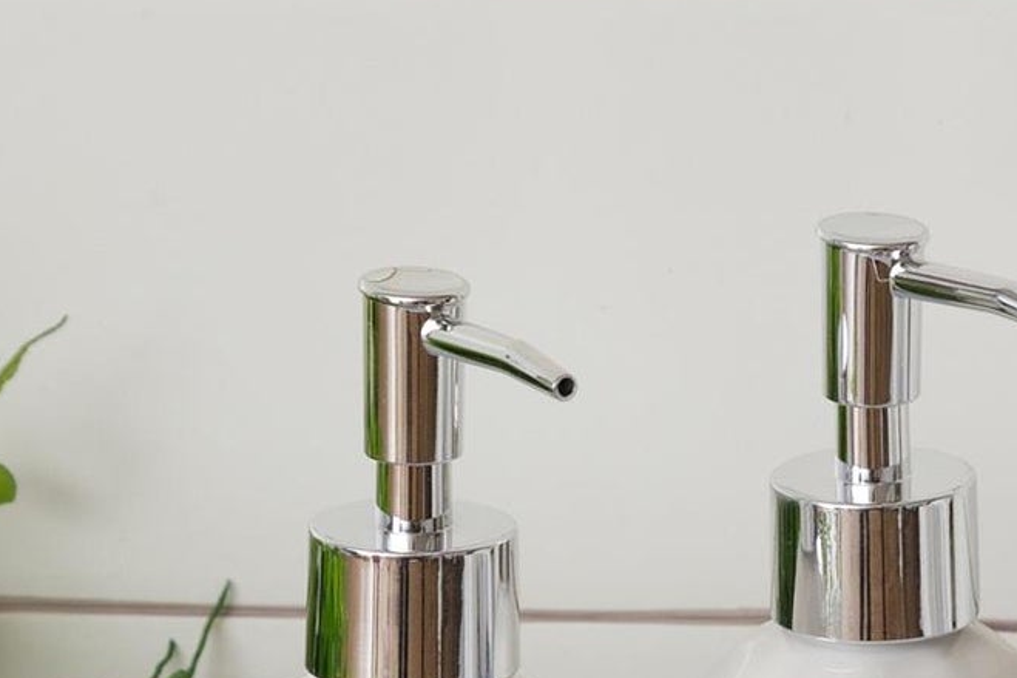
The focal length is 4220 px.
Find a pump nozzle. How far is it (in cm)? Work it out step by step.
Position in the image: (874, 485)
Edge pixels: (864, 641), (909, 221)
Span in the image = √((909 − 864)² + (641 − 221)²) = 422 px
True span ≈ 6.7 cm
Distance from the camera = focal length × true span ÷ span in the image = 4220 × 6.7 ÷ 422 = 67.0 cm
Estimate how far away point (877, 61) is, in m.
0.759
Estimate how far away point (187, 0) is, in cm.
76.3
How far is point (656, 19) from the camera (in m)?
0.759
